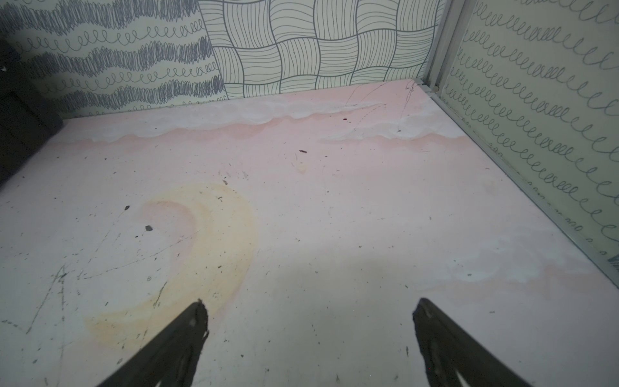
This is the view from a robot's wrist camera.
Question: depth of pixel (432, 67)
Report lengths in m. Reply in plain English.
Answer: Somewhere near 0.396 meters.

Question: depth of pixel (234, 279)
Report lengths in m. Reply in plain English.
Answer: Somewhere near 0.180 meters.

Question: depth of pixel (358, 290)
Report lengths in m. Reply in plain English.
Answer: Somewhere near 0.170 meters.

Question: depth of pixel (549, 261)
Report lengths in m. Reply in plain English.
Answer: Somewhere near 0.176 meters.

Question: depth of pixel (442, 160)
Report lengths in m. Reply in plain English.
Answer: Somewhere near 0.258 meters.

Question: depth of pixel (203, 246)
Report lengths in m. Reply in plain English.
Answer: Somewhere near 0.201 meters.

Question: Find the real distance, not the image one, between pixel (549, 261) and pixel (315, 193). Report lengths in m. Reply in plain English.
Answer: That's roughly 0.203 meters.

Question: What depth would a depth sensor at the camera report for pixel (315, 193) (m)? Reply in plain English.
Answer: Approximately 0.234 meters.

